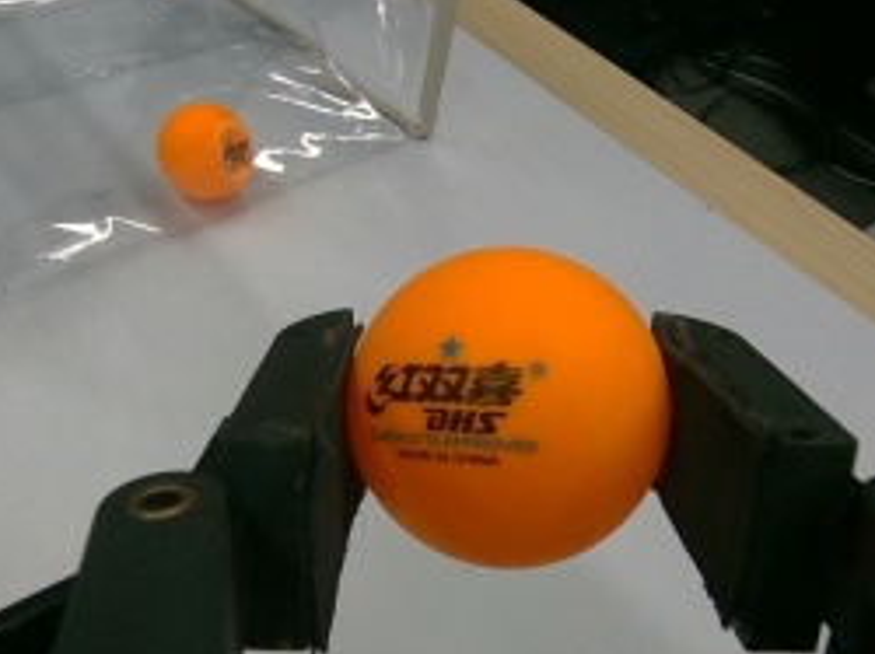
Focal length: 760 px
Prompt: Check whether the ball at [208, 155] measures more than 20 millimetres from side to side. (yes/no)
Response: yes

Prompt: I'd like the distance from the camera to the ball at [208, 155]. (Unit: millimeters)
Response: around 313 millimetres

